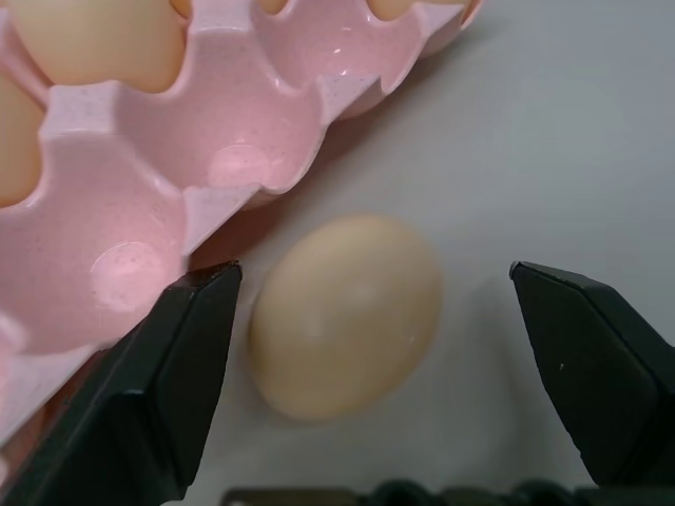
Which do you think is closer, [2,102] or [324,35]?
[2,102]

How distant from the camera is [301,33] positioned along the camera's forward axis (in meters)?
0.13

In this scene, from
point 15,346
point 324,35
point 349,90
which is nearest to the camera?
point 15,346

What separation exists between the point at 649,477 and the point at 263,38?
12.5 cm

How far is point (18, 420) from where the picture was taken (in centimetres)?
7.1

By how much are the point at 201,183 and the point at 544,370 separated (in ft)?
0.32

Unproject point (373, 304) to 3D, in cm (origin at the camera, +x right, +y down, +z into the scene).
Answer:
(0.7, 1.0, 8.6)

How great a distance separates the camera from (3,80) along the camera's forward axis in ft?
0.32

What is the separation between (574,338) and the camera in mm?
78

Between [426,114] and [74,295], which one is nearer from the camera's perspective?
[74,295]

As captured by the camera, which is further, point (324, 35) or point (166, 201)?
point (324, 35)

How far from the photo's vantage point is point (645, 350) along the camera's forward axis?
6.4cm

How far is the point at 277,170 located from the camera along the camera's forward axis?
114mm

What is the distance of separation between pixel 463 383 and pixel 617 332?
40 millimetres

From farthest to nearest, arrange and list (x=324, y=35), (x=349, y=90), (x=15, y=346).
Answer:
(x=324, y=35) > (x=349, y=90) > (x=15, y=346)

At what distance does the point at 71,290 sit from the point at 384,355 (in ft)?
0.25

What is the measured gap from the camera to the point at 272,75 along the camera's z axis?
4.49 inches

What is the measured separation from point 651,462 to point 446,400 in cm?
4.2

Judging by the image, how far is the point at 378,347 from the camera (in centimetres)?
8.7

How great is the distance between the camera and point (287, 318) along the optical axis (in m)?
0.09

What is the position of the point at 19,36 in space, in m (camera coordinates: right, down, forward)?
(-0.081, -0.055, 0.104)

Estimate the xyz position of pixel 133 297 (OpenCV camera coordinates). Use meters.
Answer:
(-0.051, 0.011, 0.104)
